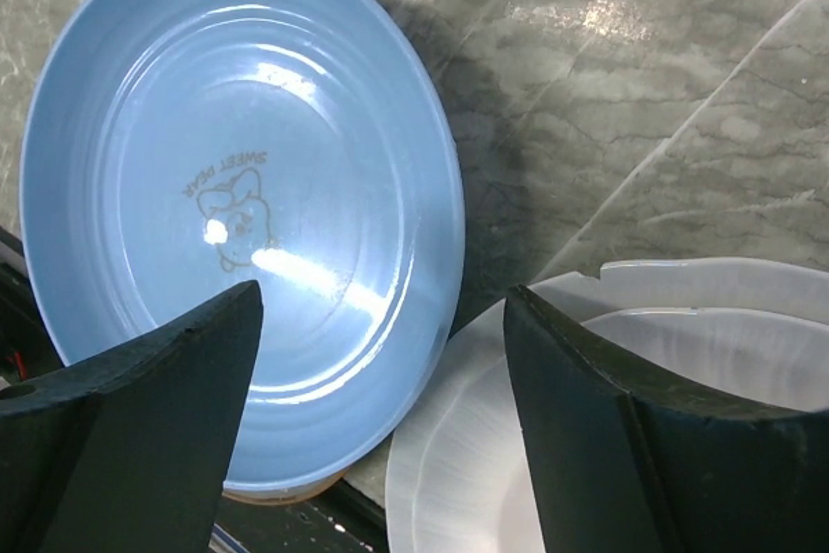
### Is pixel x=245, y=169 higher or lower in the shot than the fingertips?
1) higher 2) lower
1)

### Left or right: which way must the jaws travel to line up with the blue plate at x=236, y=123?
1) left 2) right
1)

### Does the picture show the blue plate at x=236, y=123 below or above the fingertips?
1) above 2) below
1)

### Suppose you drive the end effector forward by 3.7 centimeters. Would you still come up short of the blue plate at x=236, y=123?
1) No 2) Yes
2)

